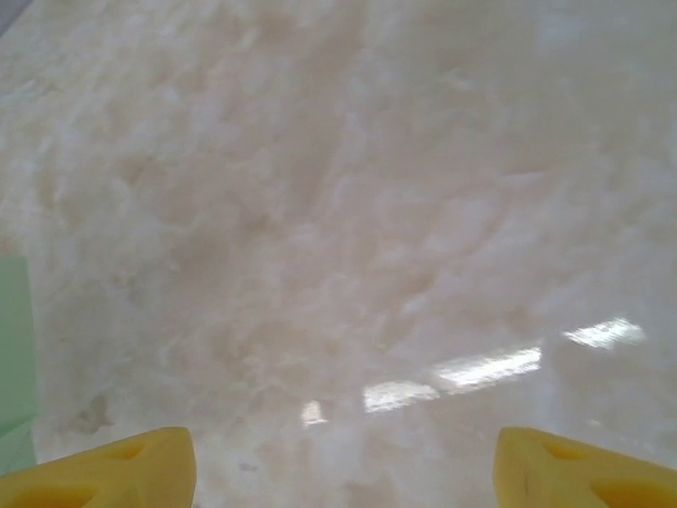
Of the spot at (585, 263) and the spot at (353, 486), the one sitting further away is the spot at (353, 486).
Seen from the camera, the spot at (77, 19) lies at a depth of 46.7 centimeters.
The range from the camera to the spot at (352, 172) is 29.1 centimeters.
